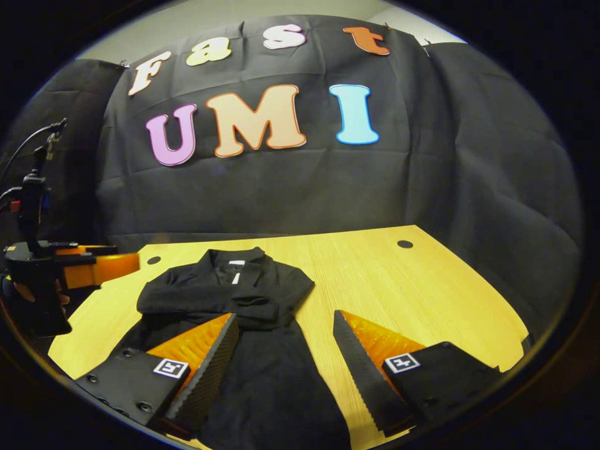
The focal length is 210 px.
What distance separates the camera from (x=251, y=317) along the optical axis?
31.8 cm

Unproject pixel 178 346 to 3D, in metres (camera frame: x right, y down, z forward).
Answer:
(-0.067, 0.076, 0.081)

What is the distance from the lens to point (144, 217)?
2.655 ft

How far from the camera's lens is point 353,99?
2.088 feet

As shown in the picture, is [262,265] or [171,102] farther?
[171,102]

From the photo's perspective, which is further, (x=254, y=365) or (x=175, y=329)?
(x=175, y=329)

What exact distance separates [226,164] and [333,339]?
75.2cm

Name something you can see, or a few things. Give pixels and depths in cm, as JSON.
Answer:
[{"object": "black garment", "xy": [233, 300], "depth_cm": 34.3}, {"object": "wooden table", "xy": [414, 281], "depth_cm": 42.4}]

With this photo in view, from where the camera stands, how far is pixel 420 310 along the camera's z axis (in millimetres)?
329

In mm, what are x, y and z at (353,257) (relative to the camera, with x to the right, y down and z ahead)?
(152, 100, 558)

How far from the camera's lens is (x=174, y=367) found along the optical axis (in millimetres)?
55

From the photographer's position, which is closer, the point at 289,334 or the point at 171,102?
the point at 289,334

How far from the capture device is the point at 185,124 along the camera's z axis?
0.67 metres

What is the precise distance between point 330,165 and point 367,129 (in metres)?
0.22

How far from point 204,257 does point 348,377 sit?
0.50 meters

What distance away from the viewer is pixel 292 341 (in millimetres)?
290

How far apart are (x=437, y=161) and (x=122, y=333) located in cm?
121.6

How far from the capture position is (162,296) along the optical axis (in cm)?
30.9
